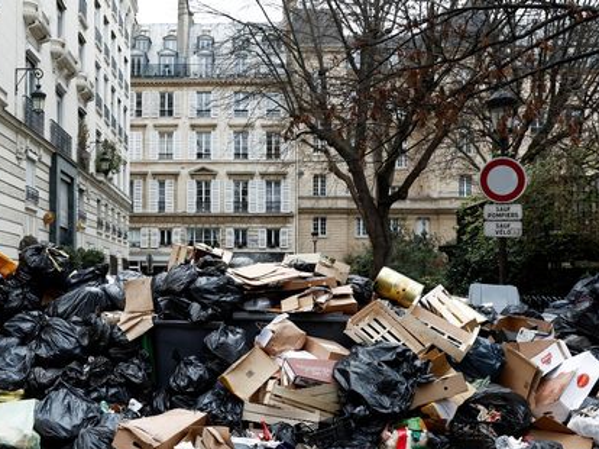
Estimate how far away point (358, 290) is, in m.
7.258
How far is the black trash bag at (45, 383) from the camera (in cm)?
608.2
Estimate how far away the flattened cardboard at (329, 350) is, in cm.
606.2
